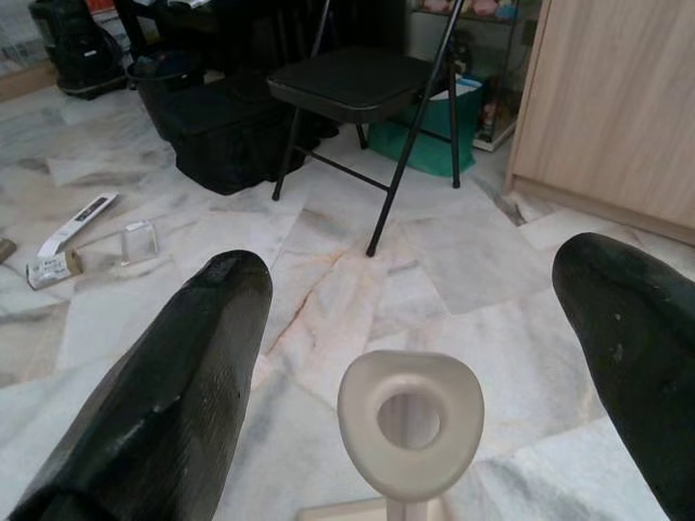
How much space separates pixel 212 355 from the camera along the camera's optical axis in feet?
0.215

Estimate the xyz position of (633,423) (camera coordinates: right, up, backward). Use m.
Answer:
(0.049, -0.029, -0.075)

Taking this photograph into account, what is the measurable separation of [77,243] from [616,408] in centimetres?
150.5

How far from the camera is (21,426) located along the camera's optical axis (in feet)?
2.966

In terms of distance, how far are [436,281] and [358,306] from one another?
0.688 ft

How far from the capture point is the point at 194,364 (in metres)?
0.062

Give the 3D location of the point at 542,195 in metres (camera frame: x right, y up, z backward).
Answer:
(0.580, 0.176, -1.306)

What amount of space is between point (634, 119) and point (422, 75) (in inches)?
20.12

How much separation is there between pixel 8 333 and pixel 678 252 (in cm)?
172.0

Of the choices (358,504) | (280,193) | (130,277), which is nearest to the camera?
(358,504)

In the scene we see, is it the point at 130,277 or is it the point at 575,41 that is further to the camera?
the point at 130,277

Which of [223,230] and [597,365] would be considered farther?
[223,230]

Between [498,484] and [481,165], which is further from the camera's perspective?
[481,165]

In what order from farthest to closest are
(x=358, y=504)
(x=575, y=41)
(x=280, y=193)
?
(x=280, y=193) > (x=575, y=41) > (x=358, y=504)

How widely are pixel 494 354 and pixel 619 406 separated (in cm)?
93.3

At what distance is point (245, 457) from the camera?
823mm

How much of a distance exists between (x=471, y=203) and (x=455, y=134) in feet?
0.711

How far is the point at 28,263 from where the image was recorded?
126.8cm

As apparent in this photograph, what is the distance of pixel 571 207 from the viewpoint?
4.183ft

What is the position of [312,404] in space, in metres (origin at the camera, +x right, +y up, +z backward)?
(-0.074, -0.305, -0.893)

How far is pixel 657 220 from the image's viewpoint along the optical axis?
1.135m

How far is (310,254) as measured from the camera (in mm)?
1213

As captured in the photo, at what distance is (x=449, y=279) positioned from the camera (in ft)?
3.658
